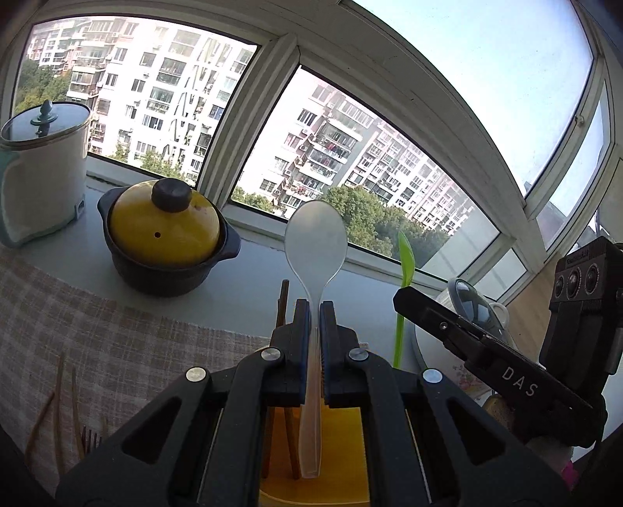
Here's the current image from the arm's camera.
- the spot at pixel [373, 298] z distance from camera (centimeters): 52.1
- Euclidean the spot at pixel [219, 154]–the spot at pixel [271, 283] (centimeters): 22.9
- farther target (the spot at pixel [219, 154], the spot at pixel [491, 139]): spot at pixel [491, 139]
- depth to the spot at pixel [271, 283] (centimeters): 39.1
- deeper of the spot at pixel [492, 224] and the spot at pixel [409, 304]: spot at pixel [492, 224]
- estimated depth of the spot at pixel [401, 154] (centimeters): 44.2
